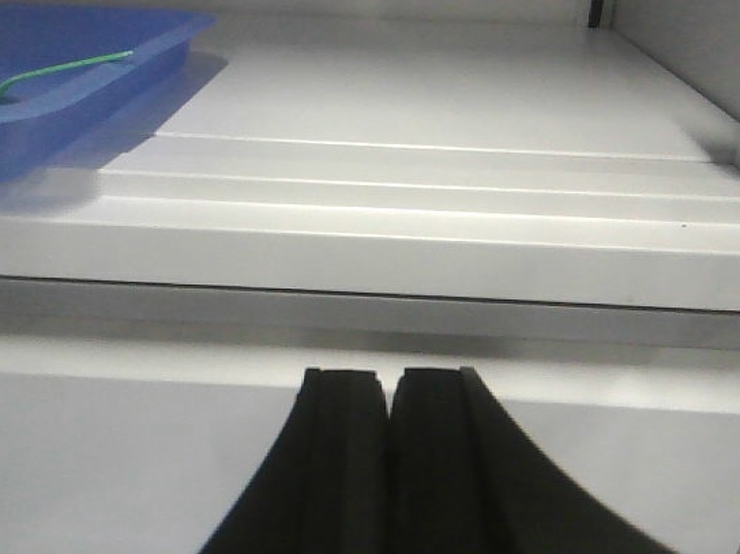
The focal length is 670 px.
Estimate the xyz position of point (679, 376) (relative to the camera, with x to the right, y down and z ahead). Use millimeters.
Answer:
(122, 39, 265)

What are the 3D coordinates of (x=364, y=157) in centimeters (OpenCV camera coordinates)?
(-0.2, -5.3, 29.5)

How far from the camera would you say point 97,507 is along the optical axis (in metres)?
0.300

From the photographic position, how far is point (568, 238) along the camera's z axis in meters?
0.233

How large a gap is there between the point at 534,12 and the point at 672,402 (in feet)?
1.420

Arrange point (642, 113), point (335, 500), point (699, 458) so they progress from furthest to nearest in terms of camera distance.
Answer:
point (642, 113) > point (699, 458) > point (335, 500)

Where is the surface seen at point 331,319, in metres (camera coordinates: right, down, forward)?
(-0.014, 0.016, 0.255)

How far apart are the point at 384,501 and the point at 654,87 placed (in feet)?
1.314

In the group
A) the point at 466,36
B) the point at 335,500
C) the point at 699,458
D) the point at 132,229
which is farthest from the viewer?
the point at 466,36

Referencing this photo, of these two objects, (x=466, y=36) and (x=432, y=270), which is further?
(x=466, y=36)

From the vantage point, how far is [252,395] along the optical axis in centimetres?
26.3

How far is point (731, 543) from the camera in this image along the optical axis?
295mm

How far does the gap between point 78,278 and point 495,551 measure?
0.215 meters

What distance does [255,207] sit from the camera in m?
0.249

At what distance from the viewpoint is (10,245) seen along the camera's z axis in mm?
243

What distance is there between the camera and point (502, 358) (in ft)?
0.873

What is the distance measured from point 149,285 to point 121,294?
12 mm

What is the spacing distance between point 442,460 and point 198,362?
7.61 inches

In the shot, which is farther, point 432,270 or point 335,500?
point 432,270

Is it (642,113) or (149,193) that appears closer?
(149,193)

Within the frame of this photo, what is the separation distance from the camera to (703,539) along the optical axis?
0.959 ft

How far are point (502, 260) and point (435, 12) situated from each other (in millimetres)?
430

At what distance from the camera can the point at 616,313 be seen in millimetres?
246
